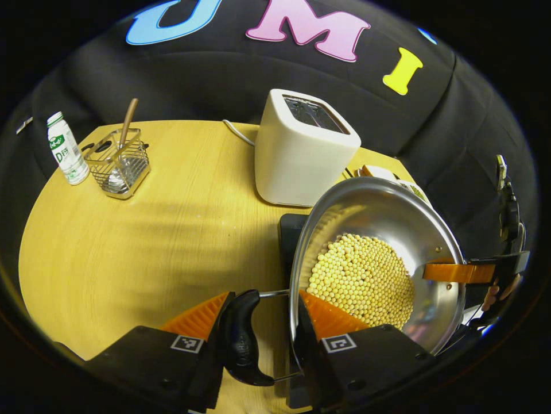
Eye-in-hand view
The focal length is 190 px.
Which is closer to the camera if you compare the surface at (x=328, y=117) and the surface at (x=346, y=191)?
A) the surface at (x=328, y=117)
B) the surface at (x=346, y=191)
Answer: B
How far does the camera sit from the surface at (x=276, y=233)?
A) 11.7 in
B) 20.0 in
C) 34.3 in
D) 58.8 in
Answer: A
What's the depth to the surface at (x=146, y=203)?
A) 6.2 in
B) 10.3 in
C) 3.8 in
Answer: B
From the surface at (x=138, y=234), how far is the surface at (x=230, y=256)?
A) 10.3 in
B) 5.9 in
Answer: B
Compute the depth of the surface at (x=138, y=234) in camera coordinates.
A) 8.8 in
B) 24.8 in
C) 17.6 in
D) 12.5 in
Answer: A
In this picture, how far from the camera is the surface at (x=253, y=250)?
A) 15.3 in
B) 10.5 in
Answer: B
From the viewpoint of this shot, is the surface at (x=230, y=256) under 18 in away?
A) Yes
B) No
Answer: A
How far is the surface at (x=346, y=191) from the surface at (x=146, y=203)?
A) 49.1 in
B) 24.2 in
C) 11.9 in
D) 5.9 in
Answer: C
